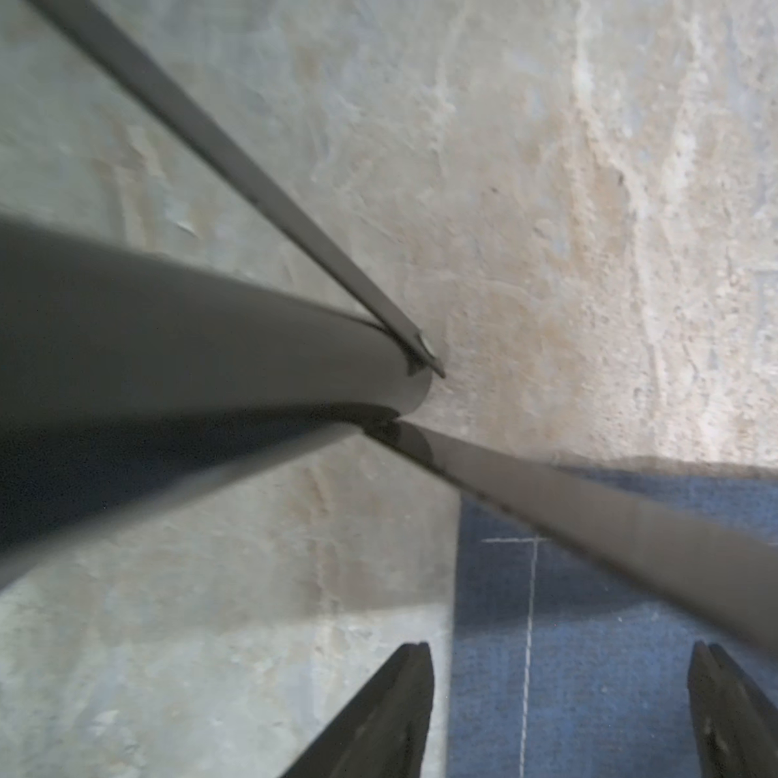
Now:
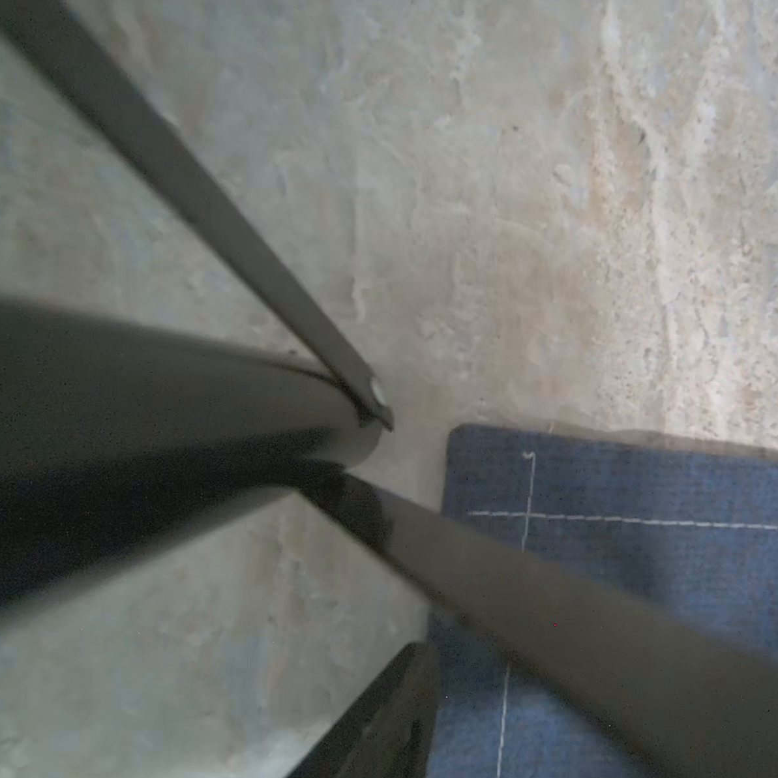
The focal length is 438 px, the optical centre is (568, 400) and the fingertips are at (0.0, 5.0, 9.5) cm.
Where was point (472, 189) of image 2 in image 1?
[458, 255]
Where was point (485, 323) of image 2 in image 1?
[480, 380]
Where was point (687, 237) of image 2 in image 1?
[671, 274]
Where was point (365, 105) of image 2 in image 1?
[353, 189]
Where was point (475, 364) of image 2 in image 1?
[473, 419]
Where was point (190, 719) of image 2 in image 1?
[263, 729]
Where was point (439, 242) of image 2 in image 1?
[431, 309]
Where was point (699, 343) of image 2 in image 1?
[688, 378]
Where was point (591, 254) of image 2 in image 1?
[576, 303]
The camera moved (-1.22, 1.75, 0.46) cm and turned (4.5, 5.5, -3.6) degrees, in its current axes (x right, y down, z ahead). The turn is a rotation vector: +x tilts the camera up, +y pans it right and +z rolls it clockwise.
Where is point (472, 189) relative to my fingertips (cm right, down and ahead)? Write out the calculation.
Same point in image 1: (458, 255)
Lens distortion: small
Corrected for the turn = (458, 255) rotated by (-4.5, -5.5, 3.6) degrees = (424, 281)
Parallax in y = 281 - 189 = 92 px
Pixels from centre = 281 - 400 = -119 px
Depth = (focal length * move down - pixels from centre * move ahead) / parallax = (438 * 1.75 - (-119) * 0.46) / 92 = (766.5 - (-54.74)) / 92 = 821.24 / 92 = 8.9 cm
Right of the camera: about -2.0 cm
Down from the camera: about -4.0 cm
From the fingertips = (right, down, depth) - fingertips = (-2.0, -4.0, 8.9) - (0.0, 5.0, 9.5) = (-2.0, -9.0, -0.6) cm
Would the fingertips close on that exact spot? no
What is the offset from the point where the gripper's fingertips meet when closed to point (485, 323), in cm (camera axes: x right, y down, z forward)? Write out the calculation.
Same point in image 1: (480, 380)
Lens distortion: small
Corrected for the turn = (480, 380) rotated by (-4.5, -5.5, 3.6) degrees = (436, 407)
Parallax in y = 407 - 323 = 84 px
Pixels from centre = 407 - 400 = 7 px
Depth = (focal length * move down - pixels from centre * move ahead) / parallax = (438 * 1.75 - 7 * 0.46) / 84 = (766.5 - 3.22) / 84 = 763.28 / 84 = 9.1 cm
Right of the camera = (x - centre x) * depth / focal length = (485 - 568) * 9.1 / 438 = -1.7 cm
Down from the camera = (y - centre y) * depth / focal length = (323 - 400) * 9.1 / 438 = -1.6 cm
From the fingertips = (right, down, depth) - fingertips = (-1.7, -1.6, 9.1) - (0.0, 5.0, 9.5) = (-1.7, -6.6, -0.4) cm
Would the fingertips close on that exact spot? no
